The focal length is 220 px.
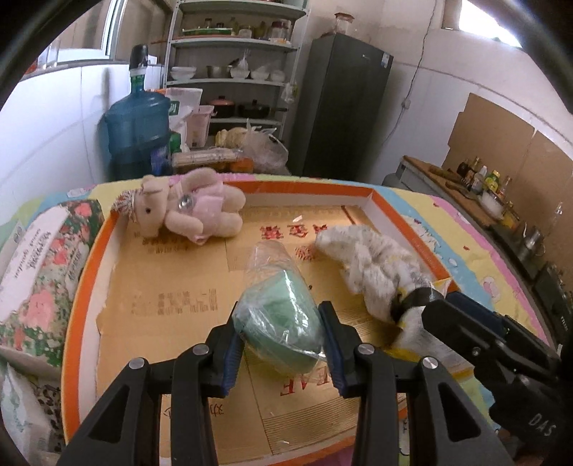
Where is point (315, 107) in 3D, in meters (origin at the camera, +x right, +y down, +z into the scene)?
(0.243, -1.106, 1.426)

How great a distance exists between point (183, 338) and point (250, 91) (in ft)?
6.56

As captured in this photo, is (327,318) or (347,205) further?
(347,205)

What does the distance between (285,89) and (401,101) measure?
99.4 centimetres

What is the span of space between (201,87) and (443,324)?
6.529 feet

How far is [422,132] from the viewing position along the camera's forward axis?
127.8 cm

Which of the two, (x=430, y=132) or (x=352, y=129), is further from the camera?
(x=352, y=129)

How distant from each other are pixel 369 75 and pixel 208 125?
50.10 inches

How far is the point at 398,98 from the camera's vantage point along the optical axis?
137.8 centimetres

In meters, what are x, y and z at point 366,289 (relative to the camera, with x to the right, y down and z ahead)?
(0.061, 0.029, 0.155)

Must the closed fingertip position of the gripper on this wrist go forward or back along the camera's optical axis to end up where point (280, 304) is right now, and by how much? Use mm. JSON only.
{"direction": "back", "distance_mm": 43}

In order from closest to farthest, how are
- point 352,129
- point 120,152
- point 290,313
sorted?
point 290,313 → point 120,152 → point 352,129

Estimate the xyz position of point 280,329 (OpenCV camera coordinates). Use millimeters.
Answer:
(-1, 31, 83)

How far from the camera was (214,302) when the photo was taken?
146mm

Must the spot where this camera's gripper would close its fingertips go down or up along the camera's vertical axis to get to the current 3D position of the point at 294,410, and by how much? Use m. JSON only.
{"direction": "down", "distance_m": 0.057}

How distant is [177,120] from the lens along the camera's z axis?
84.9cm

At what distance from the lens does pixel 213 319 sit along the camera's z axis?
13.6cm

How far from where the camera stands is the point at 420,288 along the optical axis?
0.13m

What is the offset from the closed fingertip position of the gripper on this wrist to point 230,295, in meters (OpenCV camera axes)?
(-0.038, -0.003, 0.022)

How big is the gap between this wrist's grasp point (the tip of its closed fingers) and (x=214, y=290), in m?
0.06

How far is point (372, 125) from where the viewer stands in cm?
156.3

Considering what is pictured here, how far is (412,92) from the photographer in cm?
122.7

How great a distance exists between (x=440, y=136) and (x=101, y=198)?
6.000 ft

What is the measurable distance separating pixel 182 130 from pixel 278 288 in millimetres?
1154

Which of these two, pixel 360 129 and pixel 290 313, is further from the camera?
pixel 360 129

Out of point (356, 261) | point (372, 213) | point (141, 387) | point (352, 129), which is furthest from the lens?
point (352, 129)

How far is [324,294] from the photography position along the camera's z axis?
0.17 metres
